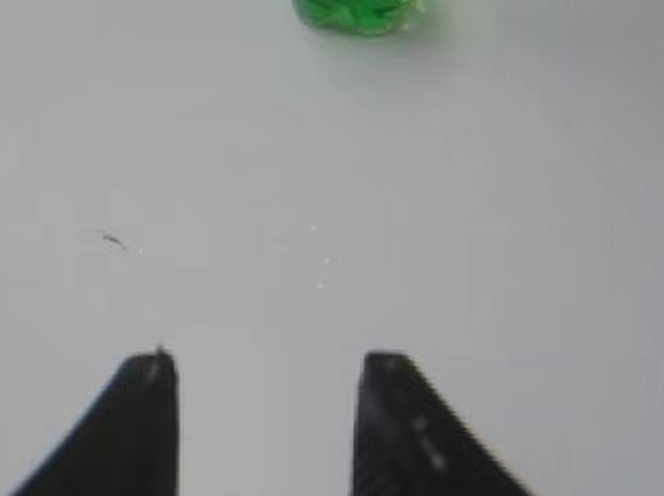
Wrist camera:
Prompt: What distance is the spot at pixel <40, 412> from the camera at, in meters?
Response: The spot at pixel <40, 412> has a depth from the camera of 0.353m.

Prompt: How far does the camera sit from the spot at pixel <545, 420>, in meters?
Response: Relative to the camera, the spot at pixel <545, 420> sits at a depth of 0.366m.

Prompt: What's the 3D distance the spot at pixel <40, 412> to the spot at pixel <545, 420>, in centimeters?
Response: In the real scene, the spot at pixel <40, 412> and the spot at pixel <545, 420> are separated by 17.5cm, point to point.

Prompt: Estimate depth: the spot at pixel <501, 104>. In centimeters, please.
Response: Relative to the camera, the spot at pixel <501, 104> sits at a depth of 44.7cm.

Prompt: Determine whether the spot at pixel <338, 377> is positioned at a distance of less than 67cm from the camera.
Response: Yep.

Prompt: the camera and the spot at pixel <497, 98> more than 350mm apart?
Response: Yep.

